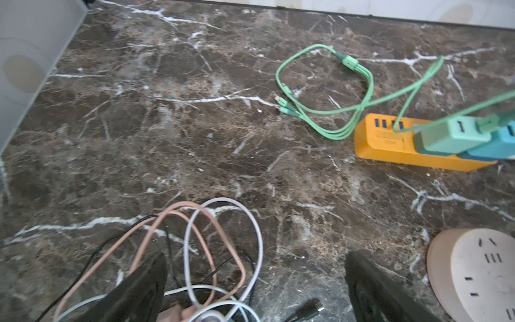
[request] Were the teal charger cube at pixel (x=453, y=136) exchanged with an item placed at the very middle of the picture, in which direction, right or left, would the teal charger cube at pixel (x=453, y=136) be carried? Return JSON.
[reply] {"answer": "left"}
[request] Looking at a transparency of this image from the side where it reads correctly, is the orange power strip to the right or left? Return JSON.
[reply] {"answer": "right"}
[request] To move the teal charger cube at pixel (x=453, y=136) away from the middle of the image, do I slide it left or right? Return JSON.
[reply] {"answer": "right"}
